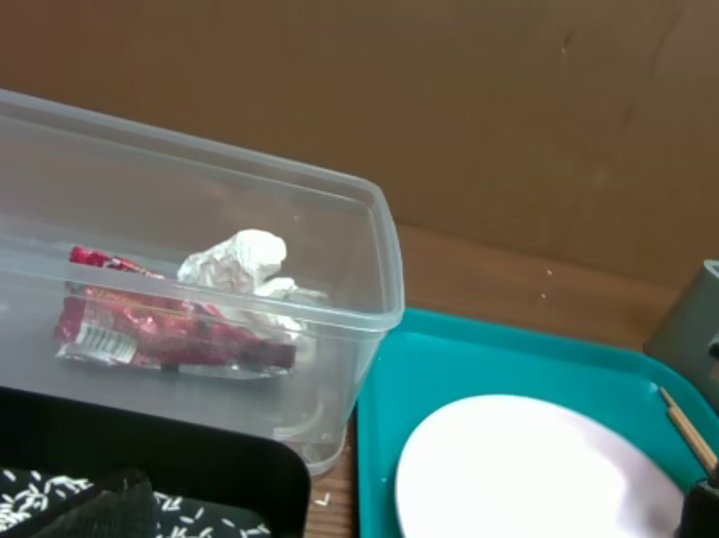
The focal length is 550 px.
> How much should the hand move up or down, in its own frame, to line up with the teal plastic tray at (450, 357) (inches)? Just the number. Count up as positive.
-6.0
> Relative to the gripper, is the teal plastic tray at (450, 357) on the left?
No.
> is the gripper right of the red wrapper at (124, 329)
Yes.
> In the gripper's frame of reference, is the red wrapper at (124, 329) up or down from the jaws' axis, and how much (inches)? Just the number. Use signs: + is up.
-1.6
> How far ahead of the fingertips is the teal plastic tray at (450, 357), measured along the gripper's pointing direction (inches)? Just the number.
11.7
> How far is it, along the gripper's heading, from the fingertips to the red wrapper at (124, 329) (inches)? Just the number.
5.3
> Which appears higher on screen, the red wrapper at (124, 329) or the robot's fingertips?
The red wrapper at (124, 329).
